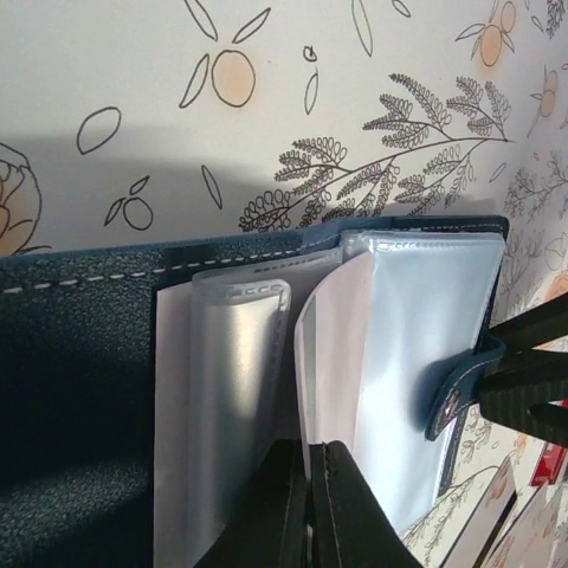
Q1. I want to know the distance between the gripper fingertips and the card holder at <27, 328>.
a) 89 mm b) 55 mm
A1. b)

